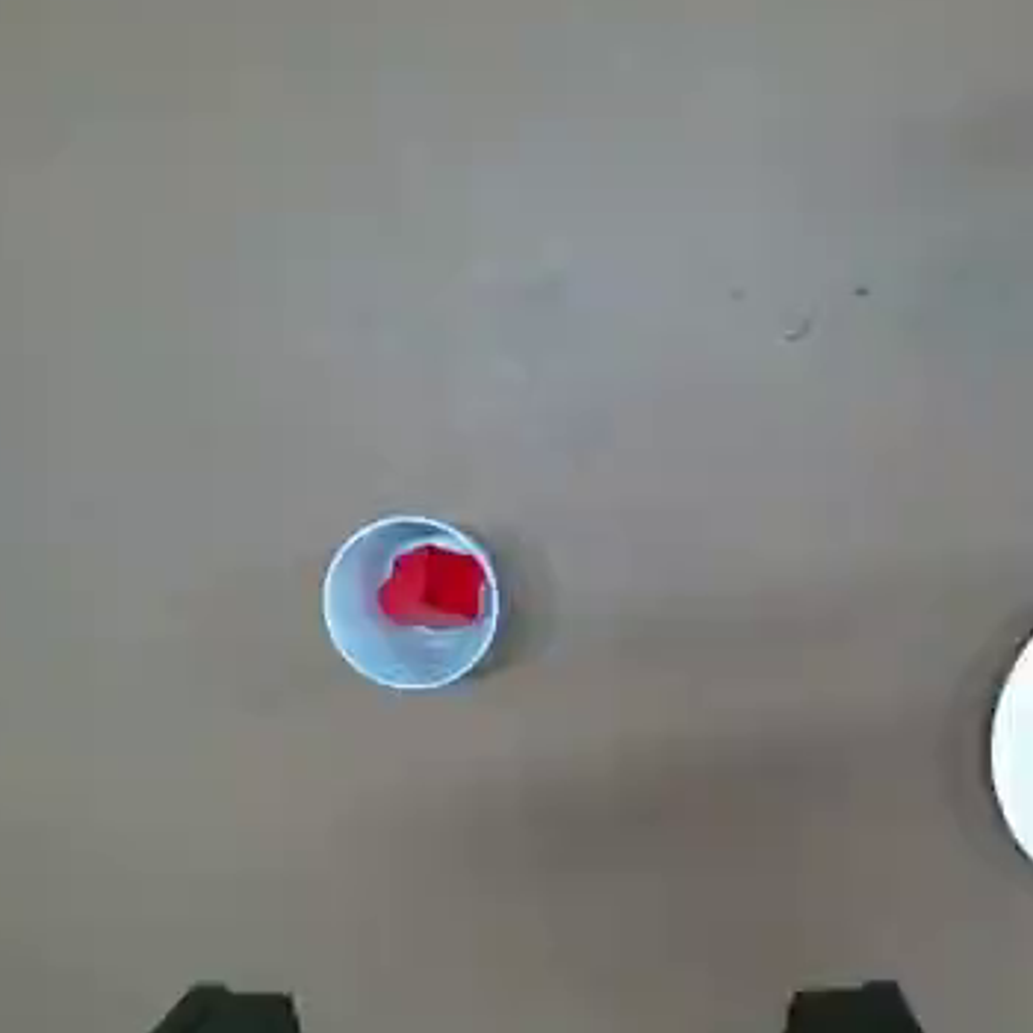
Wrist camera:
1. the depth at the red block at (x=432, y=591)? Answer in mm.
It's 550 millimetres away.
2. Judging by the image, how wide do you think the red block at (x=432, y=591) is? Answer in mm.
Best guess: 49 millimetres.
